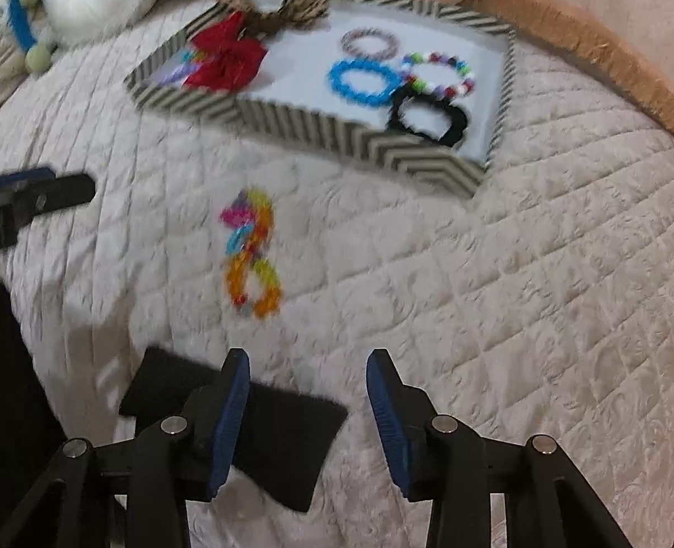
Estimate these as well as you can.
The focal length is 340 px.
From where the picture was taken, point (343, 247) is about 20.3cm away.
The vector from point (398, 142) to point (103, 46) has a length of 53.8cm.
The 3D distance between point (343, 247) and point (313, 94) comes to 14.5cm.
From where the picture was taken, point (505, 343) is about 17.5cm away.
